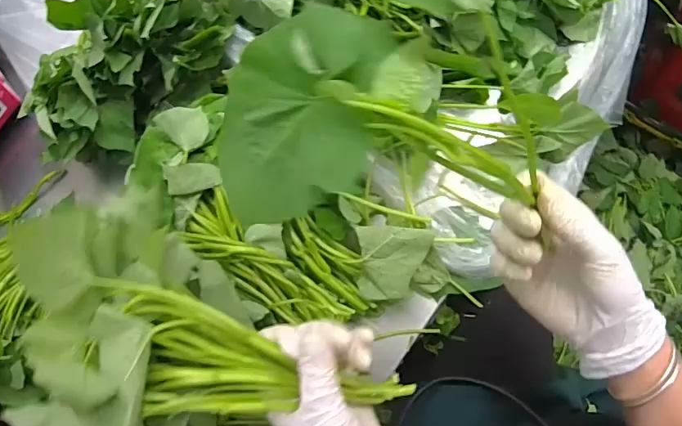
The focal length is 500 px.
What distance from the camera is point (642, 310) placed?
10.43 inches

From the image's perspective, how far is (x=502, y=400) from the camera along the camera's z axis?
0.419 meters

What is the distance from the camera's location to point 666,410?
27.2cm

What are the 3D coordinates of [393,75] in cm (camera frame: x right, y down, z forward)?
(1.9, -5.2, 18.6)

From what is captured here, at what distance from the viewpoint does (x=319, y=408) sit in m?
0.265

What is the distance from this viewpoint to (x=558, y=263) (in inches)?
11.24

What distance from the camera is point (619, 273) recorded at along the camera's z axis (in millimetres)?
258

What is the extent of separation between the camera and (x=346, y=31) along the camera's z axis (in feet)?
0.609

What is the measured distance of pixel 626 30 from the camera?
48.1 cm

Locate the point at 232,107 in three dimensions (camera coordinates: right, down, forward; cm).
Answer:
(-4.5, -4.3, 20.0)

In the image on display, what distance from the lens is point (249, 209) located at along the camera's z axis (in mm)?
205
